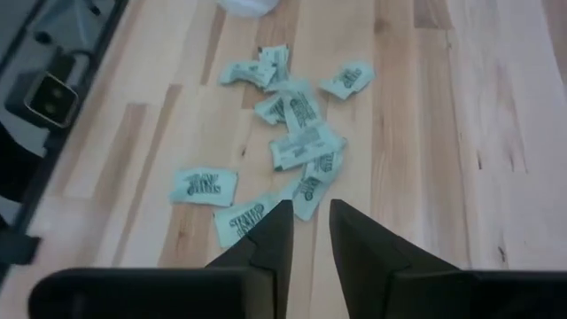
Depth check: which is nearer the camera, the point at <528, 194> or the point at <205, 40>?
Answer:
point at <528, 194>
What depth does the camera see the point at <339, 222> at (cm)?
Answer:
9.0
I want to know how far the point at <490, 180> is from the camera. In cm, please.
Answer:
24.1
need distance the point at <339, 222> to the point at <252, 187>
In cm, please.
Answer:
17.7
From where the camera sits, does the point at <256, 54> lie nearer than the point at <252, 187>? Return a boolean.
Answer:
False
